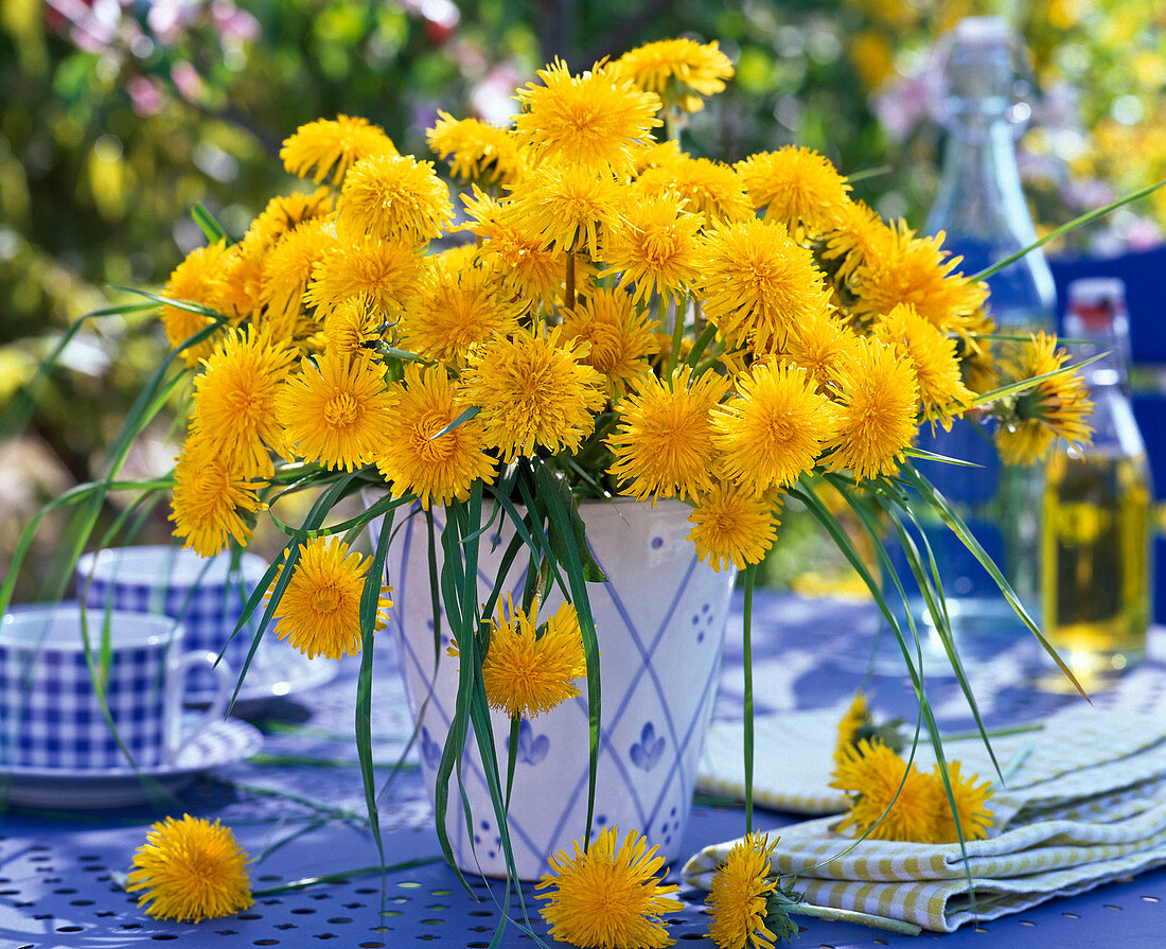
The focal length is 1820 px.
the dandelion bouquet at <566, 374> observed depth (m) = 0.56
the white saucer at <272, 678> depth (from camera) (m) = 0.84
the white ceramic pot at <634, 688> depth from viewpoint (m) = 0.63
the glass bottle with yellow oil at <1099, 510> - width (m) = 0.05
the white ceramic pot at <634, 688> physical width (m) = 0.14
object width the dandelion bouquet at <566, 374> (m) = 0.29
